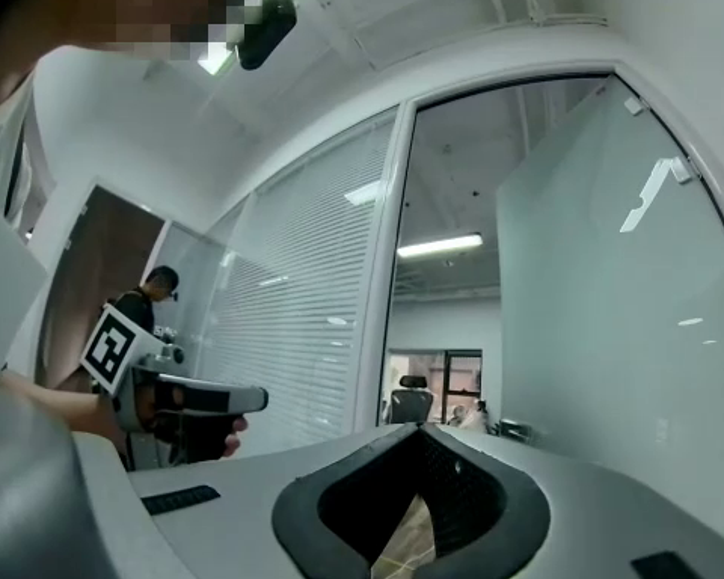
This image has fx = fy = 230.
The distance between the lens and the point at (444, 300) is 197 in.
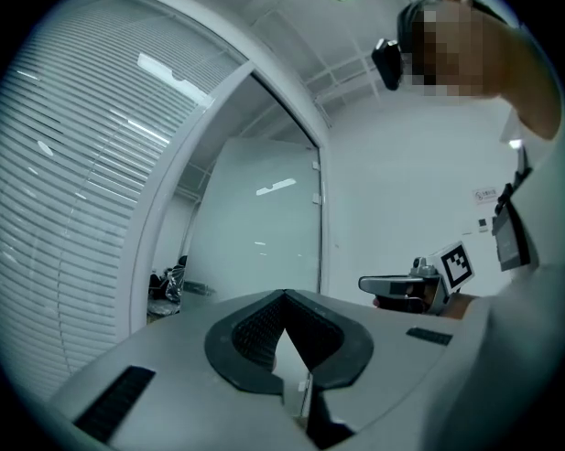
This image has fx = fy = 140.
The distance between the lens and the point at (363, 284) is 8 in.
